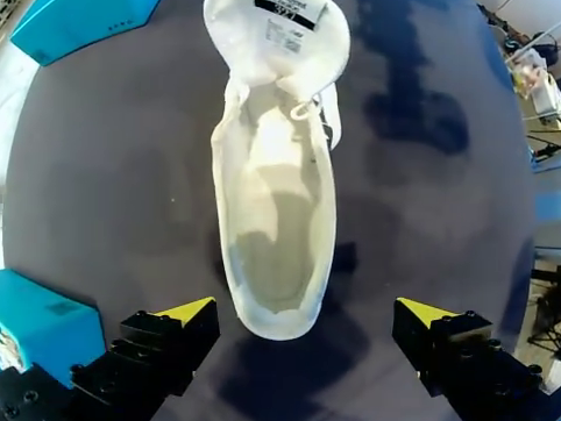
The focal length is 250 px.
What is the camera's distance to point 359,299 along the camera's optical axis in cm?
23.5

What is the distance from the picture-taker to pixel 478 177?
0.24m

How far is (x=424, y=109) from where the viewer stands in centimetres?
24.8

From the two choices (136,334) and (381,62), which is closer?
(136,334)

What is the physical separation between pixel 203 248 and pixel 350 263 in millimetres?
150

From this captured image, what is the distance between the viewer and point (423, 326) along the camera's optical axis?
0.07m

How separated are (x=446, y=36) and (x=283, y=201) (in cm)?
38.3

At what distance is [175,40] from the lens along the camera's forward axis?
0.835 feet

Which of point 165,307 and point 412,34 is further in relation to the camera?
point 412,34

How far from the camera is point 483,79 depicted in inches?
9.96

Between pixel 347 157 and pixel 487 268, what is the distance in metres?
0.24

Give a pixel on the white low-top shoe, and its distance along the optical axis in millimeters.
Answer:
(275,204), 233 millimeters

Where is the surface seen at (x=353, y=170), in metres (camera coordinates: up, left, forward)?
(0.042, -0.074, 0.243)

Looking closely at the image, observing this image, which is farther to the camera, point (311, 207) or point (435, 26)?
point (435, 26)

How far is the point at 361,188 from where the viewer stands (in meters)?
0.24

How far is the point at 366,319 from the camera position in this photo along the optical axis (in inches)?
9.19

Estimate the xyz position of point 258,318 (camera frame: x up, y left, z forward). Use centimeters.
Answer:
(-5.8, 1.3, 12.3)

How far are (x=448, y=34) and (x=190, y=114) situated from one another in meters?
0.42
